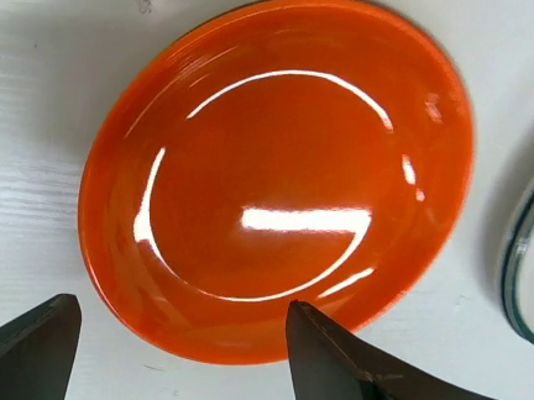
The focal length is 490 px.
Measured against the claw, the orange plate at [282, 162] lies right.
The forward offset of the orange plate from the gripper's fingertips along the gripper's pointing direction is 6.7 cm.
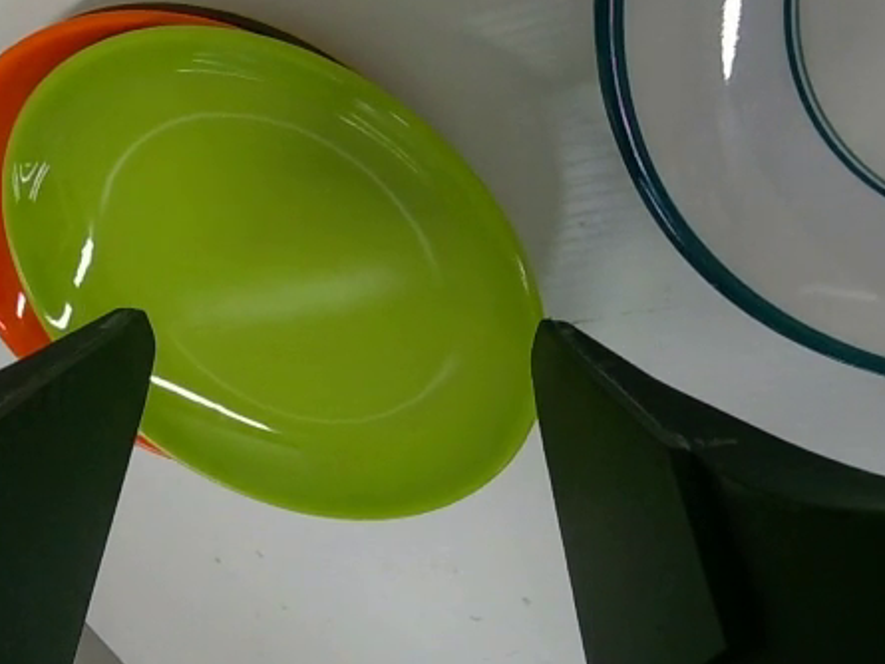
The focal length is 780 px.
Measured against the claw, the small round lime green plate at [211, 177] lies left.
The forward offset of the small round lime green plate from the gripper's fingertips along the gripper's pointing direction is 5.8 cm.
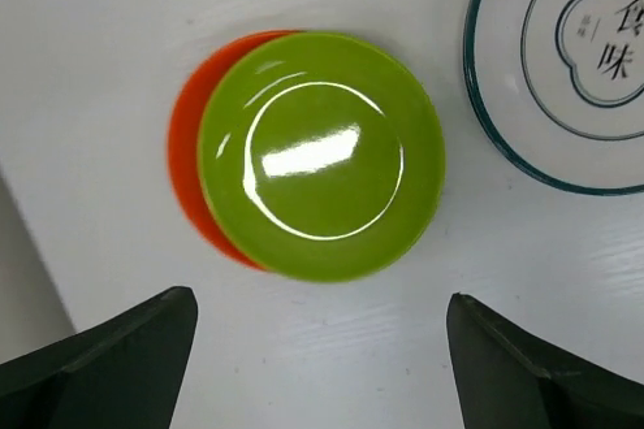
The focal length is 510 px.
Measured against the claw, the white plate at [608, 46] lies right.
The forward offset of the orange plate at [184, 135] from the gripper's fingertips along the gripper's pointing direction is 16.9 cm.
